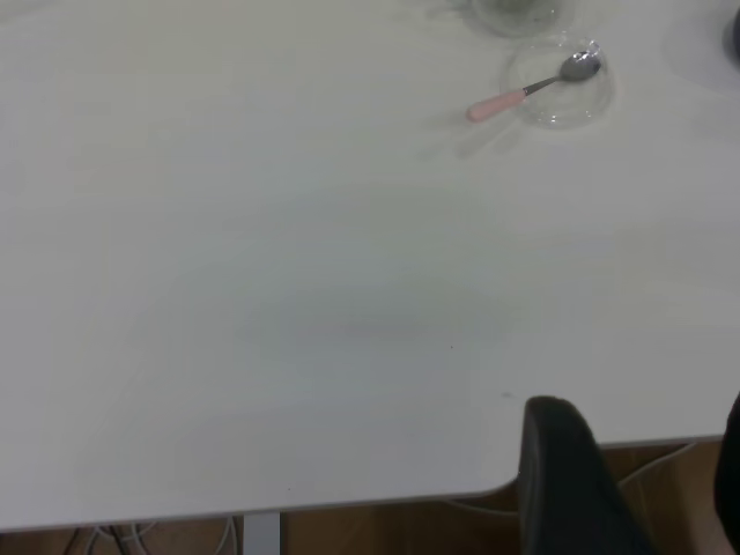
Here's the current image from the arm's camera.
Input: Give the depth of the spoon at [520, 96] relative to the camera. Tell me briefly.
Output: Approximately 22.8 inches.
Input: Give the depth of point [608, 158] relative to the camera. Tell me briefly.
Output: Approximately 22.0 inches.
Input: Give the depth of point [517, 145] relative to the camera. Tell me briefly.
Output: Approximately 22.3 inches.
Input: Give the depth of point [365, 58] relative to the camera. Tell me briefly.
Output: Approximately 23.9 inches.
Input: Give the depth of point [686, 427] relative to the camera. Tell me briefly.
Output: Approximately 18.6 inches.
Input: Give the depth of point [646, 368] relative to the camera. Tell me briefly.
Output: Approximately 19.2 inches.
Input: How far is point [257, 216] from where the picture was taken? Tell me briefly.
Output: Estimated at 21.4 inches.
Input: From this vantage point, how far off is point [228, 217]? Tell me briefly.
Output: About 21.4 inches from the camera.
